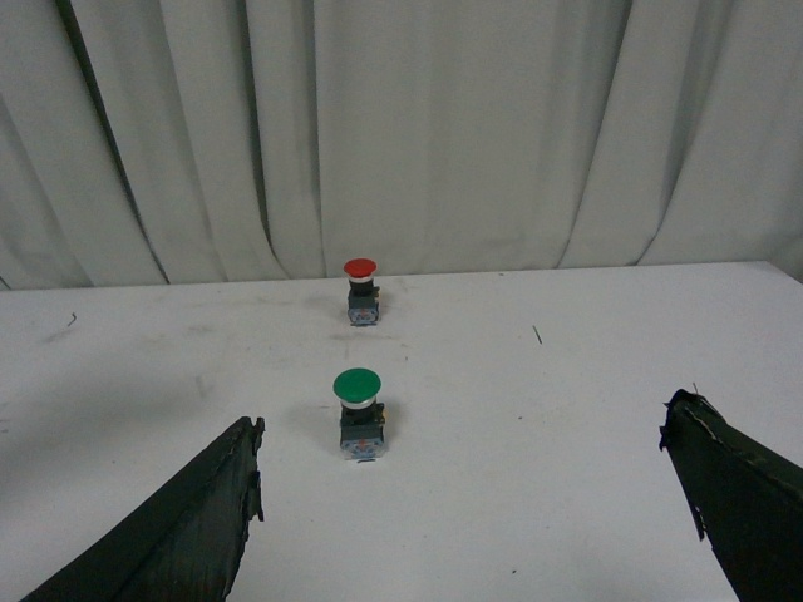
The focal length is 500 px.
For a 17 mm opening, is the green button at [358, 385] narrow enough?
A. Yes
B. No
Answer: B
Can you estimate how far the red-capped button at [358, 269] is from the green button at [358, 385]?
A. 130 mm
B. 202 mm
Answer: B
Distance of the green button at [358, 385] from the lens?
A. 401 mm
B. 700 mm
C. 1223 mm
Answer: A
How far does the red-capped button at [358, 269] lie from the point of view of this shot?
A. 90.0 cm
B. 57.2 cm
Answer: B
